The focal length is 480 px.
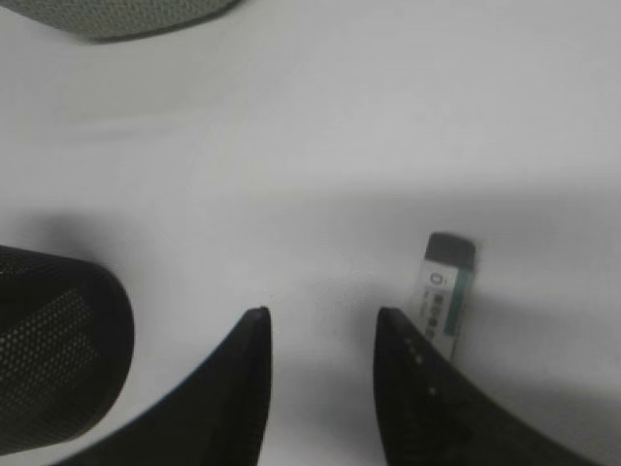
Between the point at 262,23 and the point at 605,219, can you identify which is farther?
the point at 262,23

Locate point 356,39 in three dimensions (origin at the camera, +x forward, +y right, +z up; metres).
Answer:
(0.199, 0.019, 0.073)

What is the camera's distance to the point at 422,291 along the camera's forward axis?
15.8 cm

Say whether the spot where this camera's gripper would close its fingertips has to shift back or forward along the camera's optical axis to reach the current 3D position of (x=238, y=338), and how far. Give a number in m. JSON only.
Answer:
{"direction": "back", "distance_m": 0.021}

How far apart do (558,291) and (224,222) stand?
0.417 ft

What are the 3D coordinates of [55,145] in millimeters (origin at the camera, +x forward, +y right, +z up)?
(255, -135, 38)

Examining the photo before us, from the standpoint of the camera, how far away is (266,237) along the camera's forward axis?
19.4cm

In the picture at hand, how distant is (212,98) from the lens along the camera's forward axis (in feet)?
0.728

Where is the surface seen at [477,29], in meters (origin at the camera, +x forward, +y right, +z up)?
(0.179, 0.062, 0.069)

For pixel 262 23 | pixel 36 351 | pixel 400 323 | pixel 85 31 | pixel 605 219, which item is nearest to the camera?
pixel 400 323

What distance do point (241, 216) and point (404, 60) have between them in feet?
0.298

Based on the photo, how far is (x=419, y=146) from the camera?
0.178m

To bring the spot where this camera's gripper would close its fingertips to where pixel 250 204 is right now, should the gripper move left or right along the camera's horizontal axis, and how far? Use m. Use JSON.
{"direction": "left", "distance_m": 0.028}

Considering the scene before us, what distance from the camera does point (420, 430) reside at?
0.075 metres

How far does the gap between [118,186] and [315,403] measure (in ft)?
0.452

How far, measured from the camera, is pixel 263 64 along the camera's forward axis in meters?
0.215

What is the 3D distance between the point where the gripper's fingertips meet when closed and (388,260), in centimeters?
6.2

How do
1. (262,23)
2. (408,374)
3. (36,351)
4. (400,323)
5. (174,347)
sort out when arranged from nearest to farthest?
(408,374) < (400,323) < (36,351) < (174,347) < (262,23)

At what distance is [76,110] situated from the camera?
0.255m

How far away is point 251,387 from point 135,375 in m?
0.130

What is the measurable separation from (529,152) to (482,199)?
2.2 cm

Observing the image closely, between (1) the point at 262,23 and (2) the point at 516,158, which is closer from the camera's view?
(2) the point at 516,158

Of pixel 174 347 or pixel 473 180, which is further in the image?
pixel 174 347

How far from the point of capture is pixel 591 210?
152mm

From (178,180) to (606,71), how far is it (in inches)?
6.76

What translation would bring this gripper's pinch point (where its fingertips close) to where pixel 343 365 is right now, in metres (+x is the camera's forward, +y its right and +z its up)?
(0.050, 0.009, -0.018)

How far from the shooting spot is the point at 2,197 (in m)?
0.263
